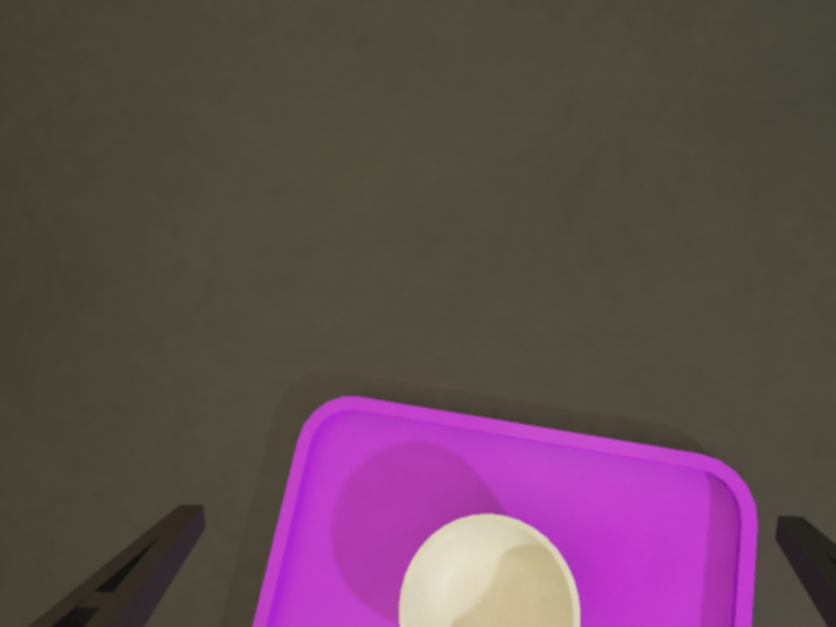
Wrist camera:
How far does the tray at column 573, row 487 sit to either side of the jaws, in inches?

right: 1.8 in

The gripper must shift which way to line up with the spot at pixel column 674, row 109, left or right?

right

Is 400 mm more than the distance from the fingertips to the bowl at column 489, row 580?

yes

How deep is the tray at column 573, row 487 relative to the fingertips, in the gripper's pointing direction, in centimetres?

23.0 cm

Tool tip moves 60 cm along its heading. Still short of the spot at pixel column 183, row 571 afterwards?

no

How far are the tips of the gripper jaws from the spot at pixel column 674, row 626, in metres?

0.278 m

